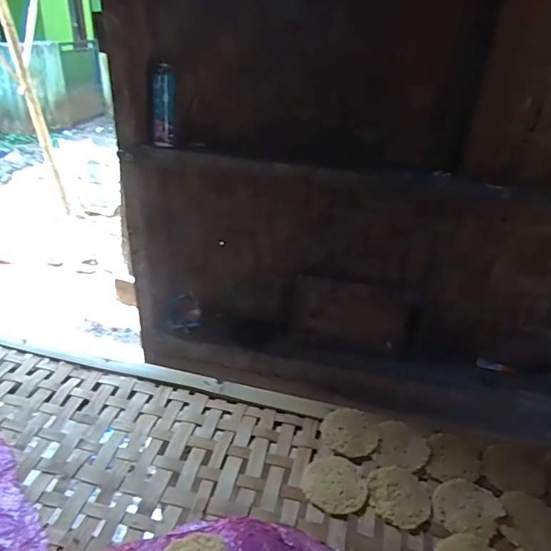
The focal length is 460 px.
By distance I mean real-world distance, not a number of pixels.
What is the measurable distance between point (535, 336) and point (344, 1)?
711mm

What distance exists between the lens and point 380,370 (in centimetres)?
97.3

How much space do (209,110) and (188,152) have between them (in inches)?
3.36

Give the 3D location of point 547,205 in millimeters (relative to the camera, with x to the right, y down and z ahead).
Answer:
(476, -122, 812)

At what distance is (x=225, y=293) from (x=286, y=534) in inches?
23.35

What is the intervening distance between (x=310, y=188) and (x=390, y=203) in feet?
0.50

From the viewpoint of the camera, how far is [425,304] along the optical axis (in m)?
0.93

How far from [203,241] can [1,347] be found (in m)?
0.42

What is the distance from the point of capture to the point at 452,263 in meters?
0.89

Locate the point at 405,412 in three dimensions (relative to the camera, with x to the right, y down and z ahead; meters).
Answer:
(0.275, 0.292, 0.984)

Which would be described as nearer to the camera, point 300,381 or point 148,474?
point 148,474

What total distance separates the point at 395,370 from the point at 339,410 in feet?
1.10

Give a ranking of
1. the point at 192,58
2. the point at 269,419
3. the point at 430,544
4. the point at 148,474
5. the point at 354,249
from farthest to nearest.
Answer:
the point at 354,249, the point at 192,58, the point at 269,419, the point at 148,474, the point at 430,544

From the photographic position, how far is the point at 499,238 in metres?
0.86

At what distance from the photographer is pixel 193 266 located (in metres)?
1.01

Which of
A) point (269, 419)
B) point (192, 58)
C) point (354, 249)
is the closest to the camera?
point (269, 419)

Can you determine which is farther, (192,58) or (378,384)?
(378,384)

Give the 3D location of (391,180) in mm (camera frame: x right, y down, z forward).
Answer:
(208, -170, 832)

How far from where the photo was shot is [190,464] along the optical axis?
60.4 centimetres

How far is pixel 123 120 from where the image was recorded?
0.81m

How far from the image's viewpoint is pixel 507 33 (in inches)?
26.65

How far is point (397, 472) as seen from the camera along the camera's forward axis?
0.60 meters
